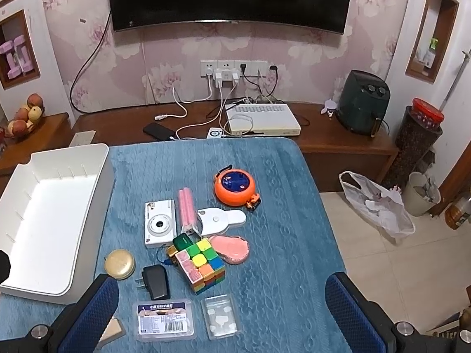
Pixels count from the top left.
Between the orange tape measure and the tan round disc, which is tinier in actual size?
tan round disc
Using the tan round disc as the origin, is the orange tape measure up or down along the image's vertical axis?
up
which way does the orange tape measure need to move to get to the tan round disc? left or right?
left
